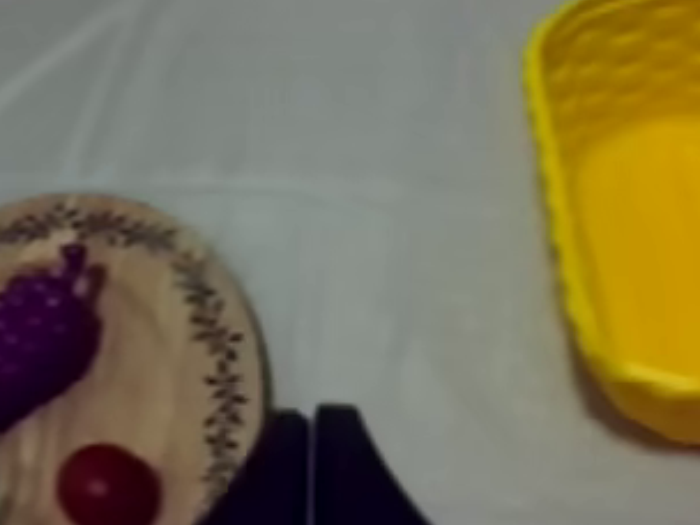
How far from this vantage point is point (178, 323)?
1.595 feet

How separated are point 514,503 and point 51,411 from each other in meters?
0.259

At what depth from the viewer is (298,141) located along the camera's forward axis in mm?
545

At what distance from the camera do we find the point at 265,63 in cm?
58.6

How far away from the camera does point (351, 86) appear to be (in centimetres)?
55.8

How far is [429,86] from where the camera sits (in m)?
0.544

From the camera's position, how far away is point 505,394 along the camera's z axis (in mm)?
436

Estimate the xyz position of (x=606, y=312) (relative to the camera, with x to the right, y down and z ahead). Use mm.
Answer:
(129, 25, 440)

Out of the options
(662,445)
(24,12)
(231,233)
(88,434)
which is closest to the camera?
(662,445)

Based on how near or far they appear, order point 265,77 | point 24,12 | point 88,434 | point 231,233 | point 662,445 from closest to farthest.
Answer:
point 662,445
point 88,434
point 231,233
point 265,77
point 24,12

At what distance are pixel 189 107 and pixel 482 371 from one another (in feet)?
0.882

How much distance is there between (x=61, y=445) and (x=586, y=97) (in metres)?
0.342

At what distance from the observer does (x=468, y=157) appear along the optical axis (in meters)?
0.511

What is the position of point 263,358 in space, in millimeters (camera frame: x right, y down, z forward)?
(-45, 50, 470)

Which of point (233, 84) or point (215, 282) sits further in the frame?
point (233, 84)

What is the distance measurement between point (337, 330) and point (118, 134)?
0.719 ft

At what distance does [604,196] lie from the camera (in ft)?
1.551

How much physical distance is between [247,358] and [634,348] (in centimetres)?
19.7

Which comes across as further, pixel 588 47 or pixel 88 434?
pixel 88 434

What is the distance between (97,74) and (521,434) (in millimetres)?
394

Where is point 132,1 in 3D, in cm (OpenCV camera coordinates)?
(-16.7, -19.9, 65.1)

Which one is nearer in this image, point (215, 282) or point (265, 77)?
point (215, 282)

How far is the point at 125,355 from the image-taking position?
491 millimetres
